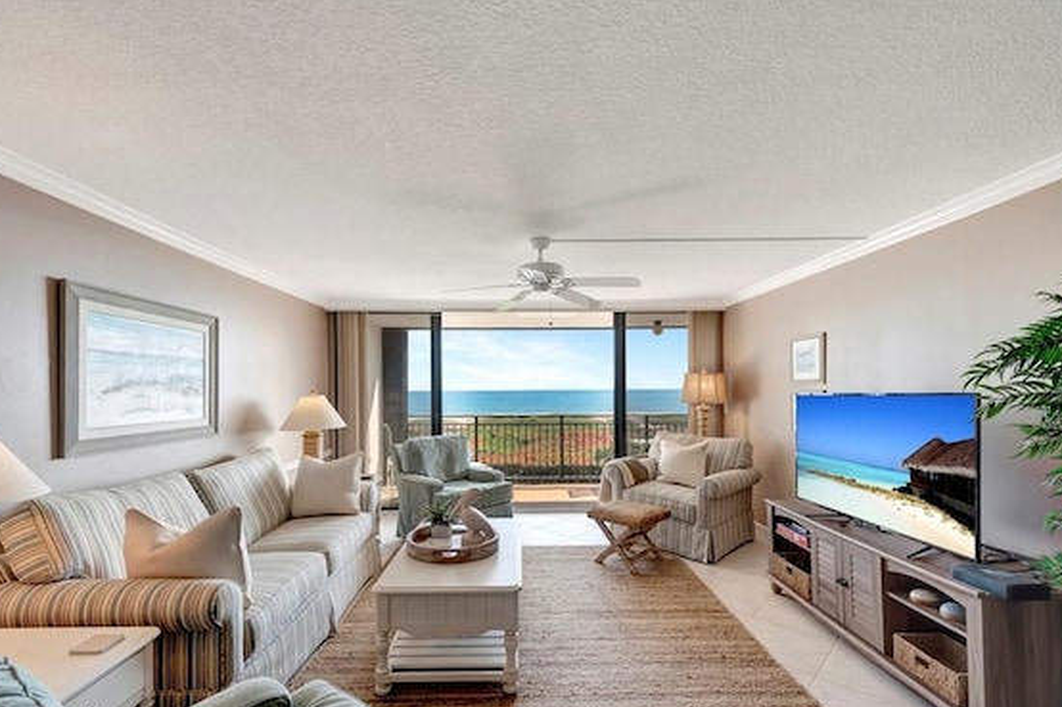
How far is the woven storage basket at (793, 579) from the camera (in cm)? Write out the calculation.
Endpoints: (769, 559), (811, 588)
Real size: about 32.0 cm
Size in the image = sqrt((811 - 769)^2 + (588 - 559)^2) = 51 px
Focal length: about 500 px
Depth = focal length * real size / size in the image = 500 * 32.0 / 51 = 313.7 cm
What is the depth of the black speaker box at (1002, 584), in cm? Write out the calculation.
Endpoints: (951, 574), (1053, 590)
Real size: about 38.9 cm
Size in the image = sqrt((1053 - 951)^2 + (590 - 574)^2) = 103 px
Depth = focal length * real size / size in the image = 500 * 38.9 / 103 = 188.8 cm
